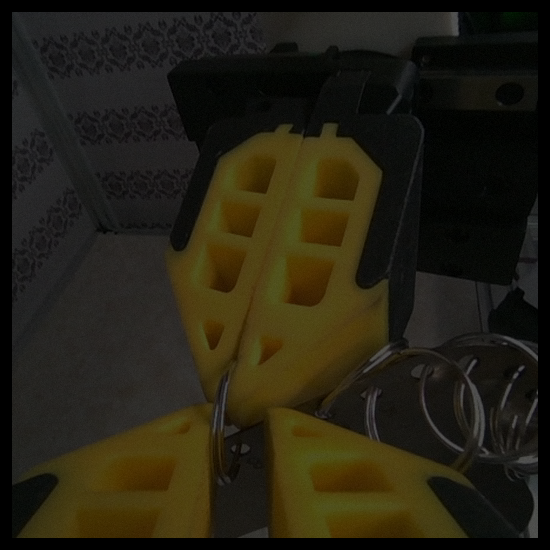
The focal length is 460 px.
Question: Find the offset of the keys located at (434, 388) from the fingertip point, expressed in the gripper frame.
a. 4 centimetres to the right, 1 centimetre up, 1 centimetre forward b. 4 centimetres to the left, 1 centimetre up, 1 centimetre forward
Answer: a

